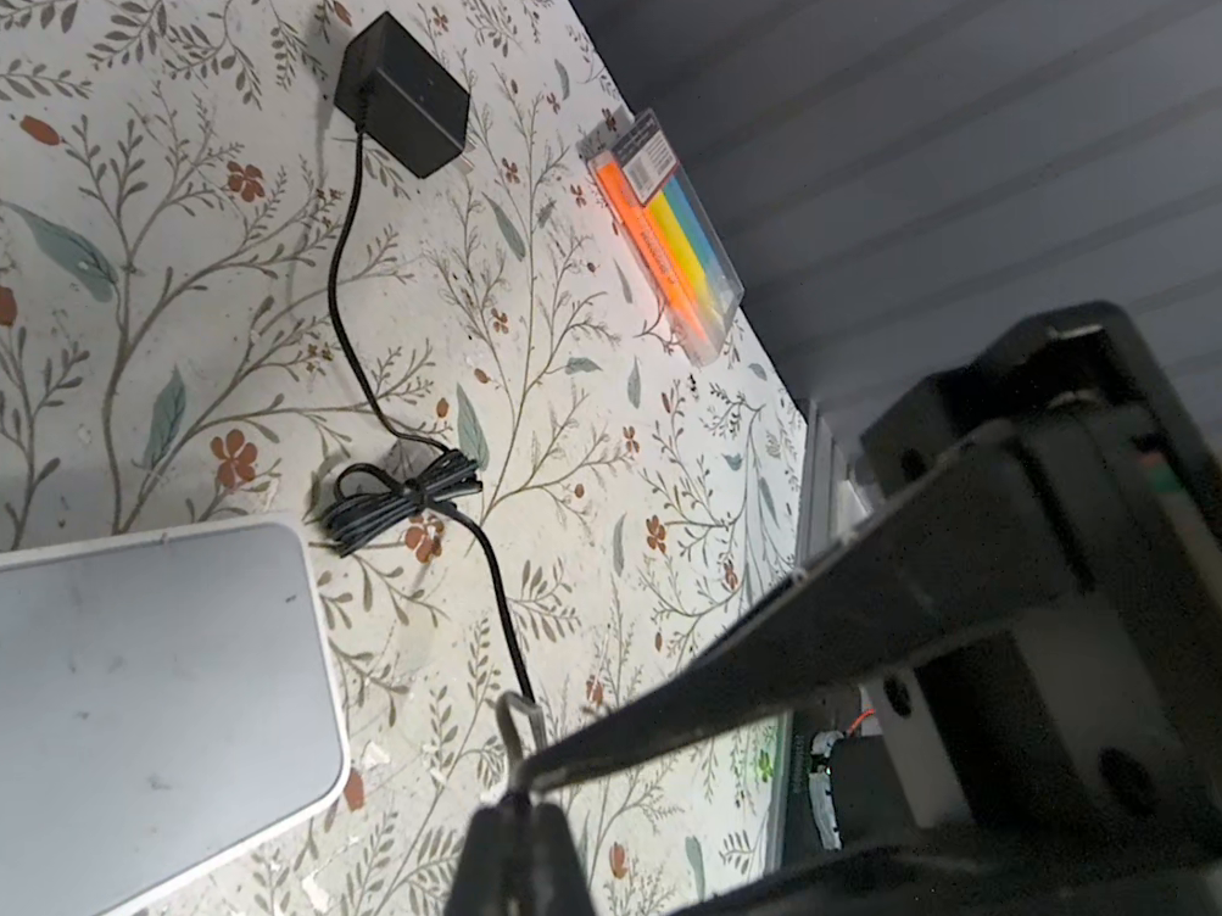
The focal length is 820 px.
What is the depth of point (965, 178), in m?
0.552
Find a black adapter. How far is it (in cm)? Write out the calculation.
Position in the image: (403, 98)
Endpoints: (347, 46), (462, 148)
Size in the image = √((462 - 347)² + (148 - 46)²) = 154 px
Physical size ≈ 5.7 cm
Distance = focal length × physical size / size in the image = 820 × 5.7 / 154 = 30.4 cm
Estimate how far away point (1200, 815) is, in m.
0.097
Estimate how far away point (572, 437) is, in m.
0.378
